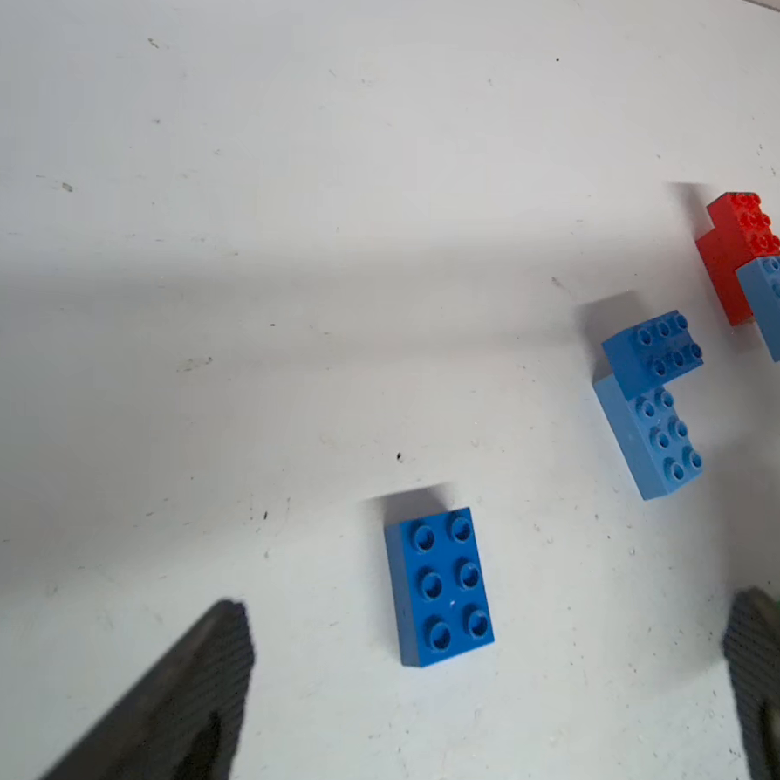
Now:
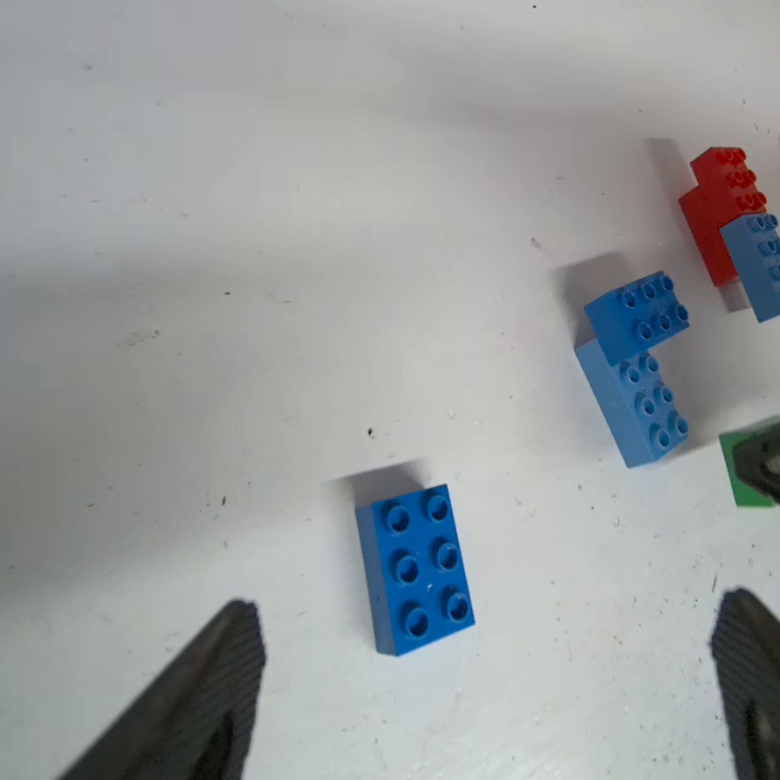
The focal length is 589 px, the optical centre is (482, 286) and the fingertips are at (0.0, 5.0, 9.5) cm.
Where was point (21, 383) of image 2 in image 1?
[91, 401]
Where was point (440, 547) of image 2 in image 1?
[462, 566]
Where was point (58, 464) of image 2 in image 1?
[120, 475]
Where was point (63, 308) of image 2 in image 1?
[128, 335]
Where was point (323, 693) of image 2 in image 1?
[350, 700]
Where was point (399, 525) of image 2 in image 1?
[424, 543]
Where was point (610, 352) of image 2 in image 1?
[626, 387]
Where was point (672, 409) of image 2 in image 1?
[686, 444]
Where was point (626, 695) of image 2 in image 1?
[640, 723]
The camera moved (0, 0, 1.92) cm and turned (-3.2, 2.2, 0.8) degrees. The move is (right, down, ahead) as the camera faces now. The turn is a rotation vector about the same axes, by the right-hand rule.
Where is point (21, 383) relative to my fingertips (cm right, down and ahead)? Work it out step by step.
Same point in image 1: (91, 401)
Lens distortion: small
Without the rotation = (91, 401) rotated by (3.2, -2.2, -0.8) degrees = (63, 375)
Disparity in x = 63 - 21 = 42 px
Pixels from centre = 63 - 482 = -419 px
Depth = (focal length · move right - pixels from centre · move ahead) / disparity = (589 · 0 - (-419) · 1.92) / 42 = (0 - (-804.48)) / 42 = 804.48 / 42 = 19.2 cm
Right of the camera ≈ -15.1 cm
Down from the camera ≈ 3.0 cm
From the fingertips = (right, down, depth) - fingertips = (-15.1, 3.0, 19.2) - (0.0, 5.0, 9.5) = (-15.1, -2.0, 9.7) cm
Between the fingers? no
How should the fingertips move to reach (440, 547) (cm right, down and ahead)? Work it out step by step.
Same point in image 1: (462, 566)
Lens distortion: small, but non-square pixels can throw off triangulation
Estimated depth ≈ 21.7 cm
Right of the camera ≈ -1.6 cm
Down from the camera ≈ 9.0 cm
From the fingertips = (right, down, depth) - fingertips = (-1.6, 9.0, 21.7) - (0.0, 5.0, 9.5) = (-1.6, 4.0, 12.2) cm
Between the fingers? no
